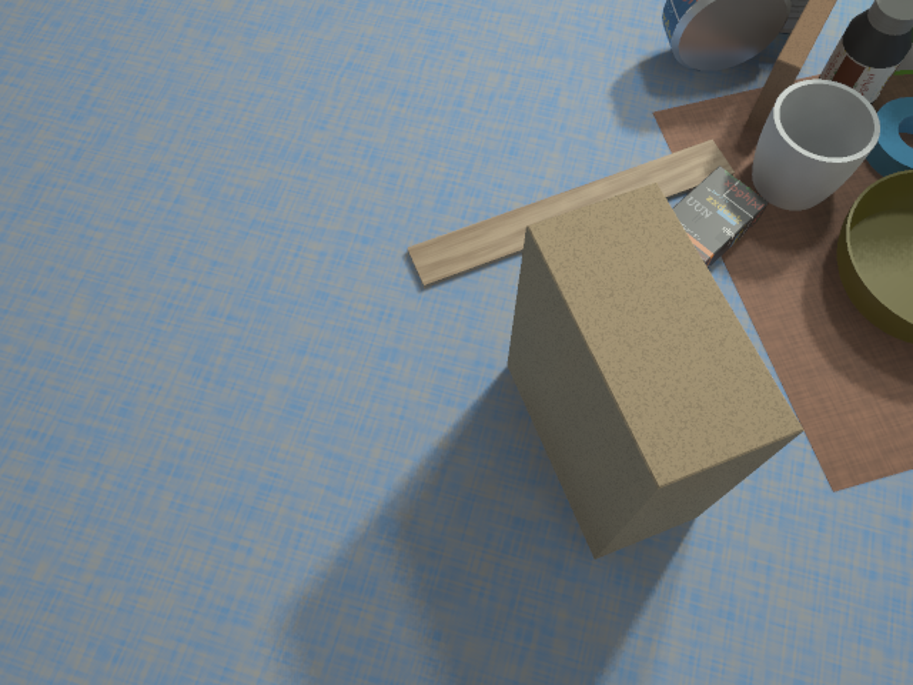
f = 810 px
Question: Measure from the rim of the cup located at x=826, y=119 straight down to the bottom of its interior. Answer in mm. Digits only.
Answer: 59

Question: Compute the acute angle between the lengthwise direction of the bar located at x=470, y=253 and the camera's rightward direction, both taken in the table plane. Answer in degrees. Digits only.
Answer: 23

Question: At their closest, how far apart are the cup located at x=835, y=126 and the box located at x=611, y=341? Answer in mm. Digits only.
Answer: 154

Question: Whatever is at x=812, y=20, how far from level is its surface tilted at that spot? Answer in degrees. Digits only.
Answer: 0

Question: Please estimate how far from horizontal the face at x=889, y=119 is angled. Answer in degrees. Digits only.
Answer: 0

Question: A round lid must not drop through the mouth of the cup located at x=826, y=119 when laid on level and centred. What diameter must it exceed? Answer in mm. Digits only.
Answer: 60

